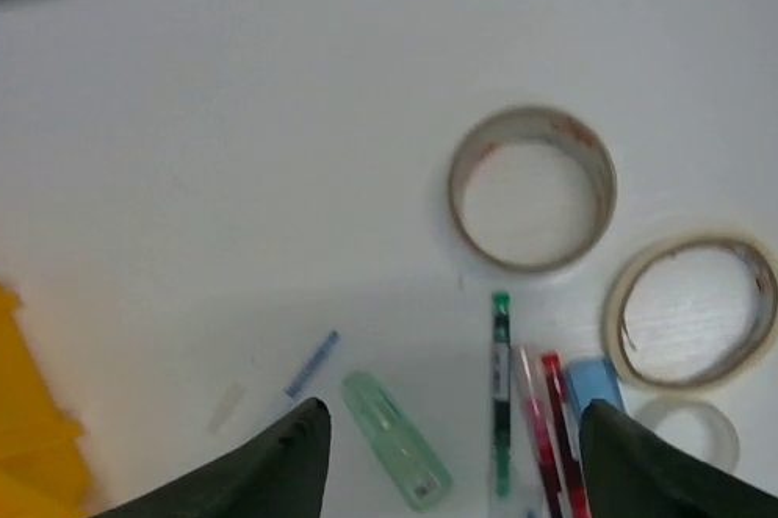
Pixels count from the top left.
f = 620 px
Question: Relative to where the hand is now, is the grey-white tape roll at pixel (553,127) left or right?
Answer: right

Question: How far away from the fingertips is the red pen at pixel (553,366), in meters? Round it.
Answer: 0.20

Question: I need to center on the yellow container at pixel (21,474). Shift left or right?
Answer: left

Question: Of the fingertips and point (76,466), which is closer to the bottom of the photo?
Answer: point (76,466)

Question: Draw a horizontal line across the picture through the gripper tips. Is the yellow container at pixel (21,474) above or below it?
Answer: below

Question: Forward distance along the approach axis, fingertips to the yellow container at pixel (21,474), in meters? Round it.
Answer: 0.07

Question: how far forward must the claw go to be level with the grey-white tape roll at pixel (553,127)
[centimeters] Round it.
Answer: 21

